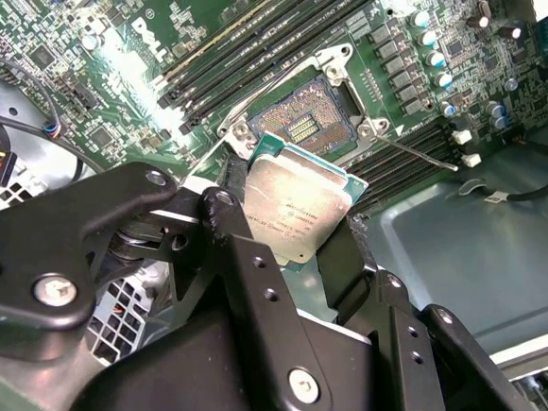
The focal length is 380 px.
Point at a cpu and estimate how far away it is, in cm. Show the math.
Position in the image: (296, 207)
Edges: (245, 182), (334, 229)
Size in pixels = √((334 - 245)² + (229 - 182)²) = 101 px
Actual size ≈ 4.0 cm
Distance = focal length · actual size / size in pixels = 380 · 4.0 / 101 = 15.0 cm
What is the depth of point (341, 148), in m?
0.264
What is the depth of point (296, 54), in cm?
23.1
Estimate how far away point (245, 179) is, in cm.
13.9
